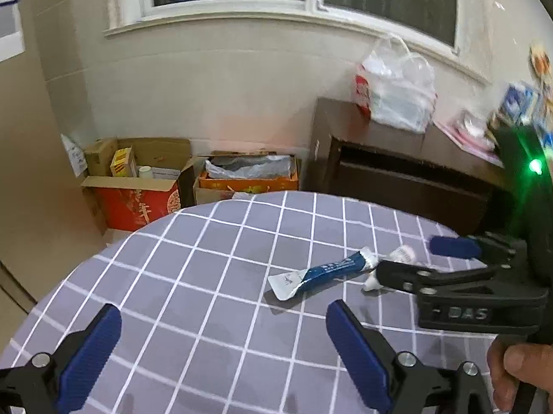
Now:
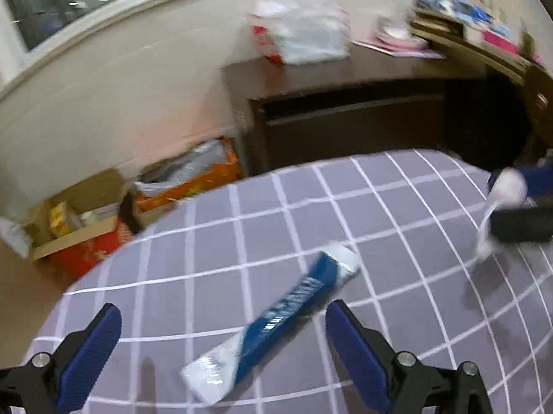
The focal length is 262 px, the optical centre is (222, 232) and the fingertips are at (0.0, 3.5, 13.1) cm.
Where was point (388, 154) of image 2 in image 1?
[418, 218]
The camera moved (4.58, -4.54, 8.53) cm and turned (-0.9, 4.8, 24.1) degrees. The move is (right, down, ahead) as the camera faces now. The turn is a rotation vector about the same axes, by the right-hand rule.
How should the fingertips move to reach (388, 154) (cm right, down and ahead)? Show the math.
Same point in image 1: (418, 218)
Lens distortion: too large to triangulate
Depth ~ 18.1 cm
Right of the camera ~ 14.0 cm
Down from the camera ~ -6.6 cm
From the fingertips = (right, down, depth) - fingertips = (14.0, -6.6, 18.1) - (0.0, 3.5, 13.1) = (14.0, -10.1, 5.0) cm
Between the fingers? no
